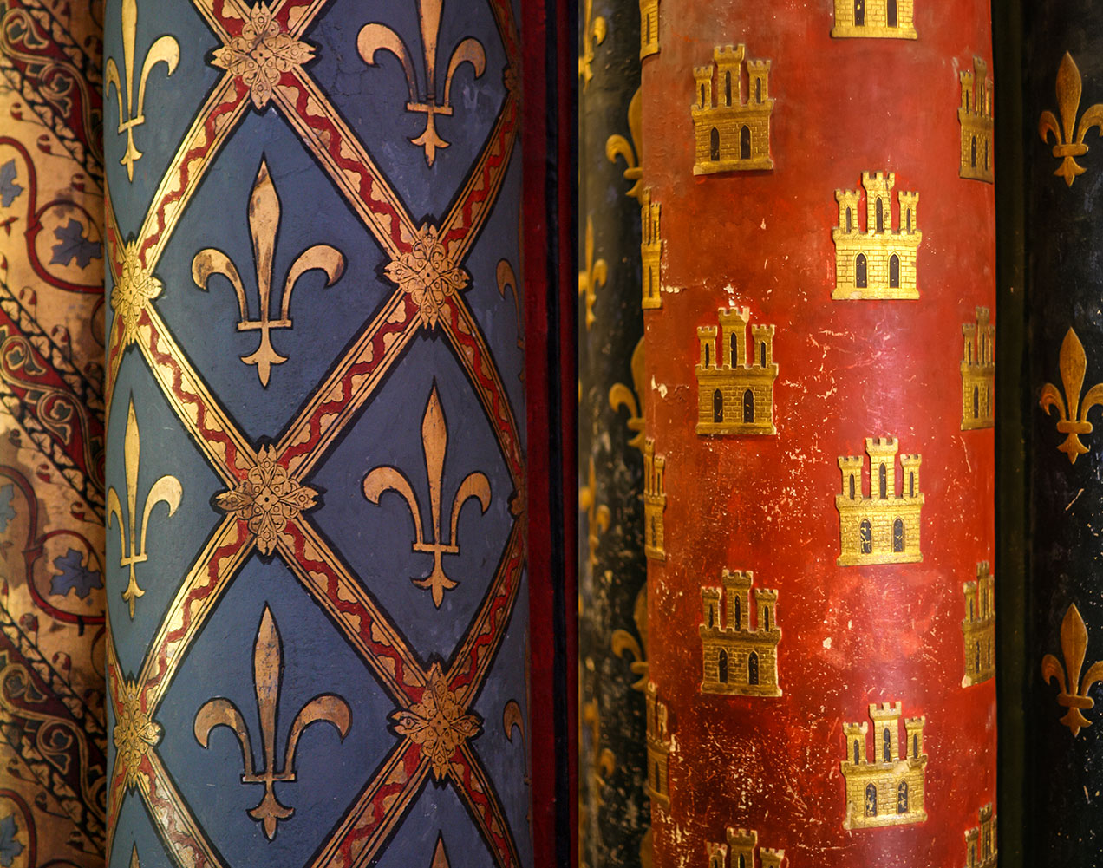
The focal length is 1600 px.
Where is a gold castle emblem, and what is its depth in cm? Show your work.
Location: (738, 639)
Endpoints: (736, 571), (742, 695)
Size in pixels = sqrt((742 - 736)^2 + (695 - 571)^2) = 124 px
Real size: about 8.0 cm
Distance from the camera = focal length * real size / size in pixels = 1600 * 8.0 / 124 = 103.2 cm
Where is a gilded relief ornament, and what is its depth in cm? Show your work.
Location: (268, 721)
Endpoints: (268, 839), (270, 610)
Size in pixels = sqrt((270 - 268)^2 + (839 - 610)^2) = 229 px
Real size: about 17.0 cm
Distance from the camera = focal length * real size / size in pixels = 1600 * 17.0 / 229 = 118.8 cm
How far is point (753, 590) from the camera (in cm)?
102.0
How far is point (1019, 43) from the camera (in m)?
1.151
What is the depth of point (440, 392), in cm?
123.9
